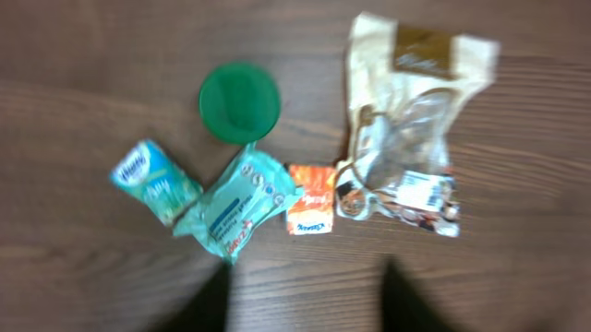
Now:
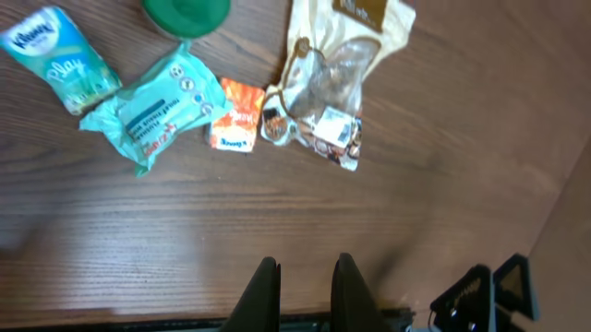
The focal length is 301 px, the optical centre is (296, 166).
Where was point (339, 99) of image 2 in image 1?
[419, 159]
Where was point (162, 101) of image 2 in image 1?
[237, 200]
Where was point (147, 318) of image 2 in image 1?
out of view
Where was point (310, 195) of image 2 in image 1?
[408, 265]
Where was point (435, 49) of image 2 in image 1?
[533, 71]
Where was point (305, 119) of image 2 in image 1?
[383, 188]
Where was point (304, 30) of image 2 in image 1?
[365, 99]
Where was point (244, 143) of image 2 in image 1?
[322, 225]
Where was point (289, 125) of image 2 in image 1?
[367, 198]
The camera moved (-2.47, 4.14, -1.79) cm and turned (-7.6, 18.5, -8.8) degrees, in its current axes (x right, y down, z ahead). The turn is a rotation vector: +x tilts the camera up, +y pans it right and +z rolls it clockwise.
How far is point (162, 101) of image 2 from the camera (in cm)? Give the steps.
Same point in image 1: (237, 200)
Lens distortion: small
With the camera's turn undone = (237, 200) rotated by (7.6, -18.5, 8.8) degrees = (124, 143)
Disparity in y = 143 - 101 = 42 px
Pixels from centre = 143 - 166 = -23 px
Depth = (focal length * move down - pixels from centre * move ahead) / disparity = (301 * 4.14 - (-23) * (-1.79)) / 42 = (1246.14 - 41.17) / 42 = 1204.97 / 42 = 28.7 cm
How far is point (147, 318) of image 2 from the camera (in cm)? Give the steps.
Same point in image 1: out of view, so can't triangulate
Depth by eye ≈ 38.4 cm
